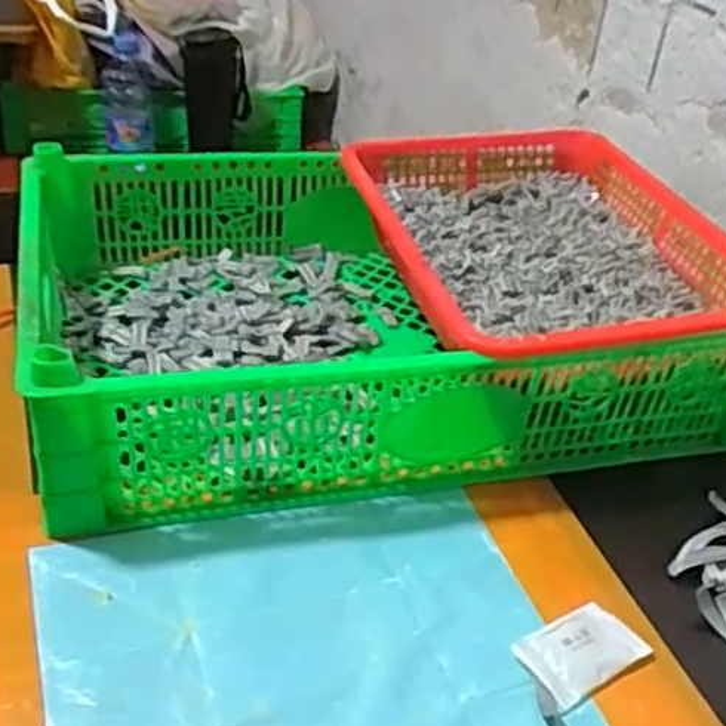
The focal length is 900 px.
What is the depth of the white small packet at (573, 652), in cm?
45.5
